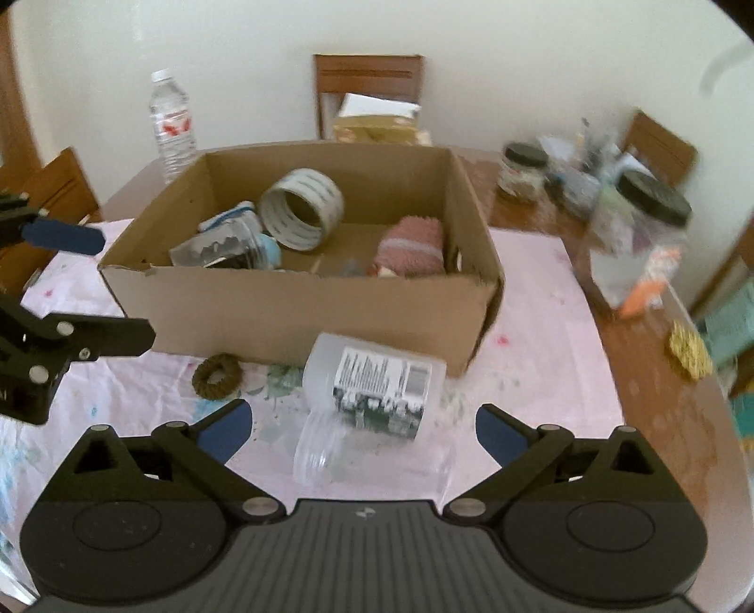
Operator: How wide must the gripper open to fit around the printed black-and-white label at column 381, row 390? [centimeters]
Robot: About 5.4 cm, judging by the image.
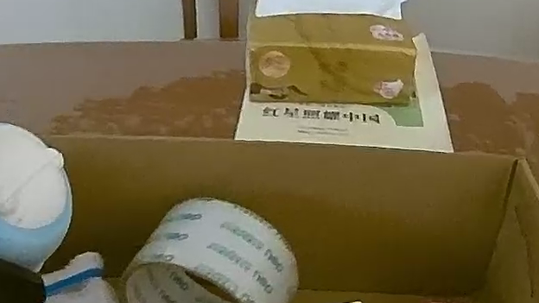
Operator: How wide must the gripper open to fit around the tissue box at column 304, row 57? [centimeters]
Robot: About 7.1 cm, judging by the image.
